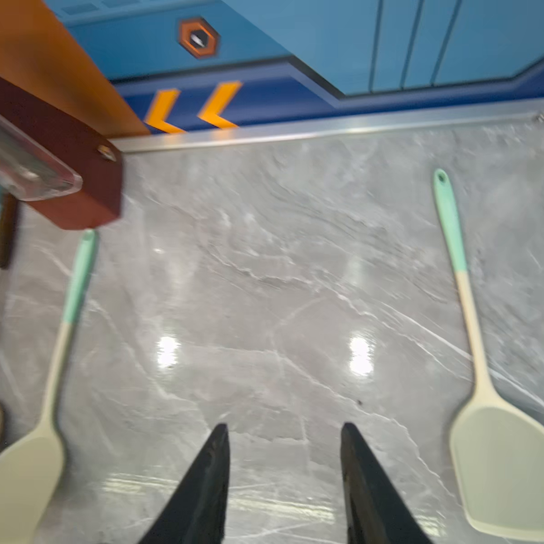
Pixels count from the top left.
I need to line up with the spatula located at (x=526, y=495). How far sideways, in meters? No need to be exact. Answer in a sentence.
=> The side-to-side move that centers the gripper on the spatula located at (x=526, y=495) is 0.19 m right.
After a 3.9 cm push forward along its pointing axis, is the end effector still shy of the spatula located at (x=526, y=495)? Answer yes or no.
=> yes
